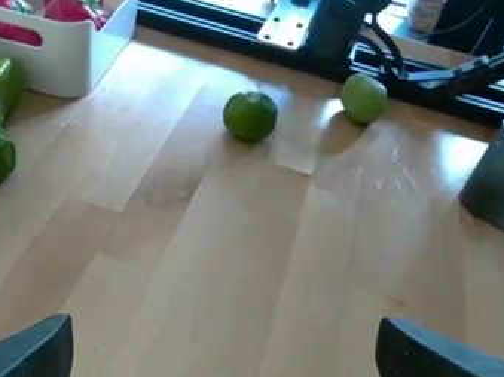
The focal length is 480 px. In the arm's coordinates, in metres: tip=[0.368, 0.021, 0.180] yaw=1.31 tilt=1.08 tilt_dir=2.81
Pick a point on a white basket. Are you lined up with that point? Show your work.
White basket: pixel (66, 63)
Going straight down, the gripper lands: below the picture
Offset right in the picture ≈ -0.104 m
Offset up in the picture ≈ 0.390 m
Picture right, in the arm's axes = (cos(yaw), sin(yaw)) = (cos(1.31), sin(1.31)) = (0.258, 0.966)
Picture up, in the arm's axes = (-sin(yaw), cos(yaw)) = (-0.966, 0.258)
Move = offset right × picture right + offset up × picture up = -0.104 × (0.258, 0.966) + 0.390 × (-0.966, 0.258) = (-0.404, 0.000) m
Target = tip + move = (0.368, 0.021) + (-0.404, 0.000) = (-0.036, 0.021) m
Length of the move = √((-0.404)² + 0.000²) = 0.404 m
Lined up (within 0.02 m)? 0.404 ≥ 0.02, so no
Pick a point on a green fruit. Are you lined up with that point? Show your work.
Green fruit: pixel (252, 112)
Going straight down, the gripper lands: below the picture
Offset right in the picture ≈ 0.075 m
Offset up in the picture ≈ 0.349 m
Picture right, in the arm's axes = (cos(yaw), sin(yaw)) = (cos(1.31), sin(1.31)) = (0.258, 0.966)
Picture up, in the arm's axes = (-sin(yaw), cos(yaw)) = (-0.966, 0.258)
Move = offset right × picture right + offset up × picture up = 0.075 × (0.258, 0.966) + 0.349 × (-0.966, 0.258) = (-0.318, 0.162) m
Target = tip + move = (0.368, 0.021) + (-0.318, 0.162) = (0.050, 0.183) m
Length of the move = √((-0.318)² + 0.162²) = 0.357 m
Lined up (within 0.02 m)? 0.357 ≥ 0.02, so no
